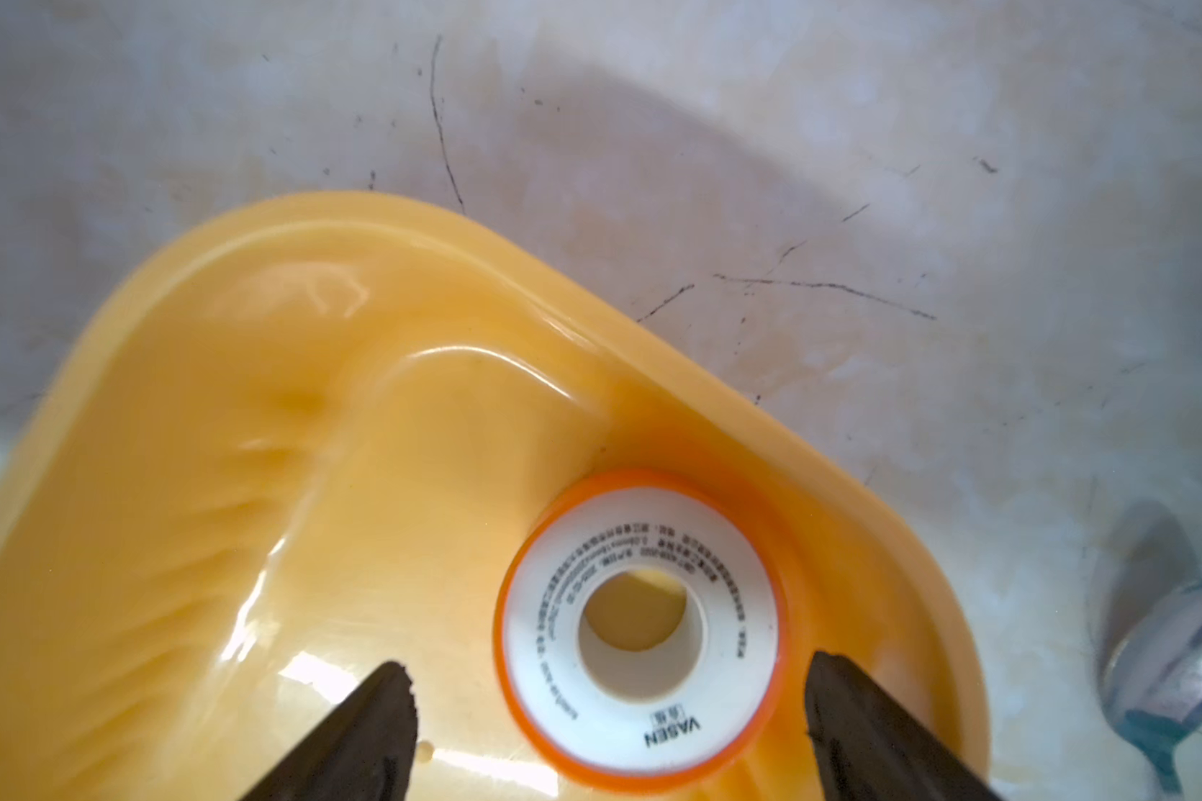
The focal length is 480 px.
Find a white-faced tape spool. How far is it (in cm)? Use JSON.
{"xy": [674, 700], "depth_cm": 11.9}
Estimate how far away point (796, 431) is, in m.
0.143
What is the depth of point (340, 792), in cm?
7.4
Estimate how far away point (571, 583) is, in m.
0.120
